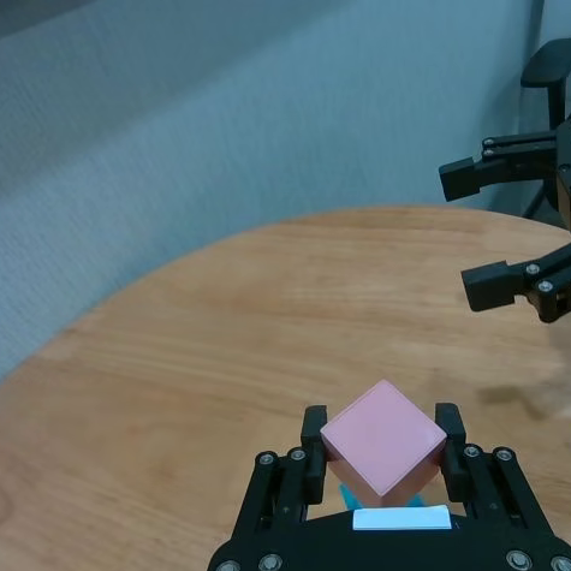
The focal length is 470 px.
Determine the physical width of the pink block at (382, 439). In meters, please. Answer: 0.037 meters or so.
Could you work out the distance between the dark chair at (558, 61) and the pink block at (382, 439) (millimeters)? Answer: It's about 1074 millimeters.
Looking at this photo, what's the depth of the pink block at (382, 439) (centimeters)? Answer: That's 14.9 centimeters.
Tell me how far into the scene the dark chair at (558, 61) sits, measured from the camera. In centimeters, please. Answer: Roughly 98.1 centimeters.
